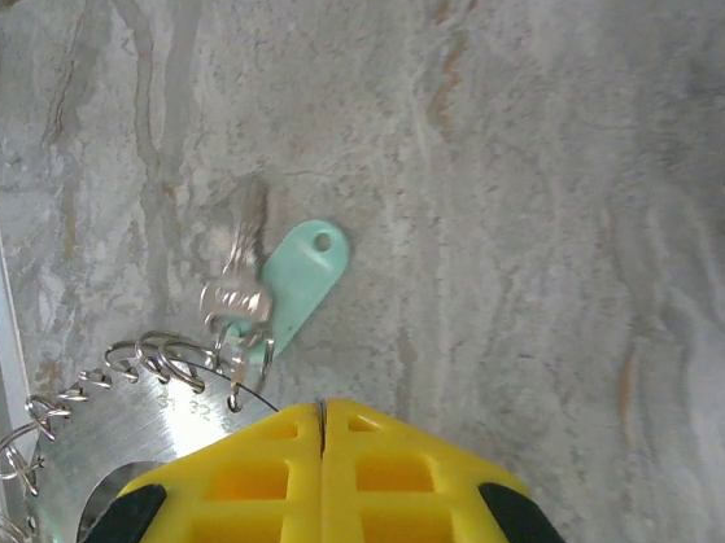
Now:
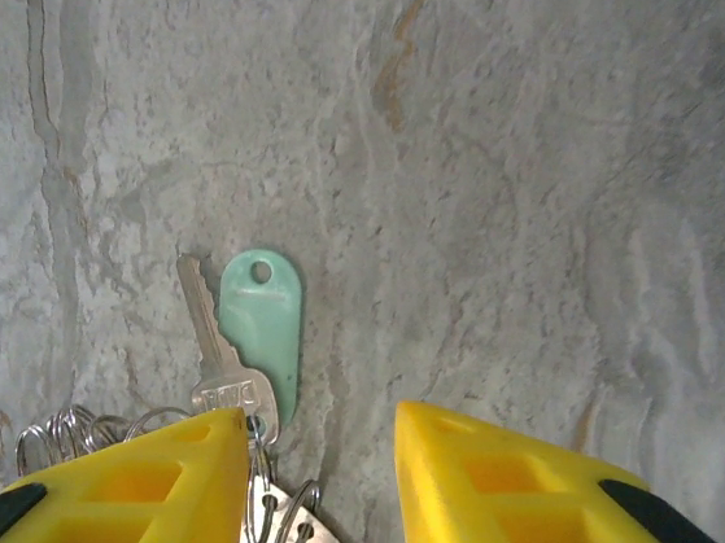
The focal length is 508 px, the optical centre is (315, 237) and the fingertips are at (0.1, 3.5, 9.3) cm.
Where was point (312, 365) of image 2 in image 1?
[382, 337]
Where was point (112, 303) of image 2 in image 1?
[199, 295]
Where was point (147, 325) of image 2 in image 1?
[231, 312]
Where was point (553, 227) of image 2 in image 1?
[582, 209]
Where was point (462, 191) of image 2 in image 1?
[505, 184]
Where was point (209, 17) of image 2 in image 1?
[291, 62]
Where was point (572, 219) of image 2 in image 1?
[597, 202]
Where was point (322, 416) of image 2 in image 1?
[392, 383]
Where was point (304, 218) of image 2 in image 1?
[373, 213]
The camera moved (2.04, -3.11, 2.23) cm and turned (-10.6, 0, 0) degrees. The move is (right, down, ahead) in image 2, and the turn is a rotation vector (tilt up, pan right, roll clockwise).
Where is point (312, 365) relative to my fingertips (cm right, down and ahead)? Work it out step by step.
Match in image 1: (382, 337)
Lens distortion: small
Without the rotation = (382, 337) rotated by (10.6, 0, 0) degrees = (381, 242)
Parallax in y = 242 - 365 = -123 px
Pixels from centre = 242 - 237 = 5 px
Depth = (focal length · move down - pixels from centre · move ahead) / parallax = (508 · (-3.11) - 5 · 2.23) / (-123) = (-1579.88 - 11.15) / (-123) = -1591.03 / (-123) = 12.9 cm
Right of the camera = (x - centre x) · depth / focal length = (312 - 315) · 12.9 / 508 = -0.1 cm
Down from the camera = (y - centre y) · depth / focal length = (365 - 237) · 12.9 / 508 = 3.3 cm
From the fingertips = (right, down, depth) - fingertips = (-0.1, 3.3, 12.9) - (0.1, 3.5, 9.3) = (-0.2, -0.2, 3.6) cm
Would the fingertips close on that exact spot? no
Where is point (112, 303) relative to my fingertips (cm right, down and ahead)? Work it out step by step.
Match in image 1: (199, 295)
Lens distortion: small
Without the rotation = (199, 295) rotated by (10.6, 0, 0) degrees = (199, 201)
Parallax in y = 201 - 303 = -102 px
Pixels from centre = 201 - 237 = -36 px
Depth = (focal length · move down - pixels from centre · move ahead) / parallax = (508 · (-3.11) - (-36) · 2.23) / (-102) = (-1579.88 - (-80.28)) / (-102) = -1499.6 / (-102) = 14.7 cm
Right of the camera = (x - centre x) · depth / focal length = (112 - 315) · 14.7 / 508 = -5.9 cm
Down from the camera = (y - centre y) · depth / focal length = (303 - 237) · 14.7 / 508 = 1.9 cm
From the fingertips = (right, down, depth) - fingertips = (-5.9, 1.9, 14.7) - (0.1, 3.5, 9.3) = (-6.0, -1.6, 5.4) cm
Would the fingertips close on that exact spot? no
